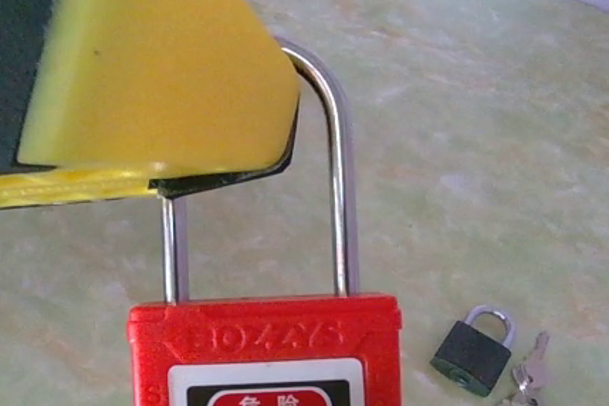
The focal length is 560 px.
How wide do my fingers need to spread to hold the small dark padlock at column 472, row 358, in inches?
The span of the small dark padlock at column 472, row 358 from edge to edge is 1.2 inches.

